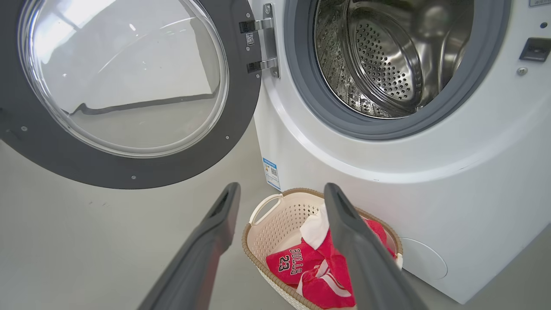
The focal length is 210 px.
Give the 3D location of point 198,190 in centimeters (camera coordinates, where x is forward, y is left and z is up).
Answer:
(83.4, 30.3, -7.2)

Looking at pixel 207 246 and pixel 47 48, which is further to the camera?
pixel 47 48

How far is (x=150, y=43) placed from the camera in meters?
0.35

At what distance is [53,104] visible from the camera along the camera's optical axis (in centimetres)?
30.6

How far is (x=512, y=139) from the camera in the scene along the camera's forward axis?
23.7 cm

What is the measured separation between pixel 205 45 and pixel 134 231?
24.88 inches

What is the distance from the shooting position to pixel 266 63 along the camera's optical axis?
458mm

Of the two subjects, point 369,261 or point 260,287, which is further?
point 260,287

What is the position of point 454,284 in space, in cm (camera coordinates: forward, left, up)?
(39.6, -34.9, -21.8)

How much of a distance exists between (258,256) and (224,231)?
0.47m

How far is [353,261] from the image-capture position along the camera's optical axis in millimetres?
73

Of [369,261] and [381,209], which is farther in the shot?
[381,209]

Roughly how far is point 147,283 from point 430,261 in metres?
0.67

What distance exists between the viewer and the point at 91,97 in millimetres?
334

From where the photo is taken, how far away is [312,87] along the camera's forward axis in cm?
46.1

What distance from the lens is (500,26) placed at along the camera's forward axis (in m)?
0.21

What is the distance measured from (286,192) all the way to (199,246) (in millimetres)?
485
